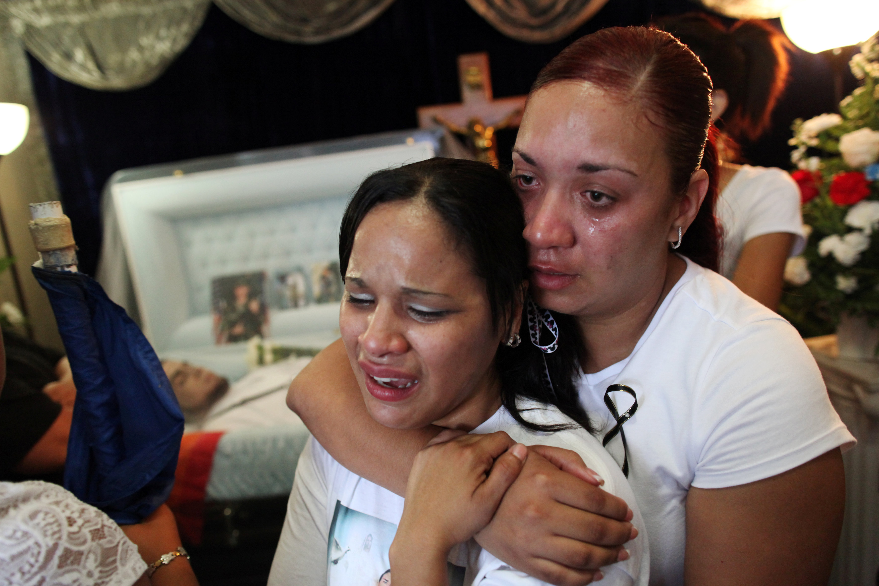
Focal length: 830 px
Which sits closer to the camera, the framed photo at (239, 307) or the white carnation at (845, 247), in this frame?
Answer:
white carnation
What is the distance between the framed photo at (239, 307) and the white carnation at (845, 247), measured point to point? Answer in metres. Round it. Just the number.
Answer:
1.4
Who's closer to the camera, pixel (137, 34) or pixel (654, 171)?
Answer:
pixel (654, 171)
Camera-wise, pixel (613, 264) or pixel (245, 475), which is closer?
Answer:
pixel (613, 264)
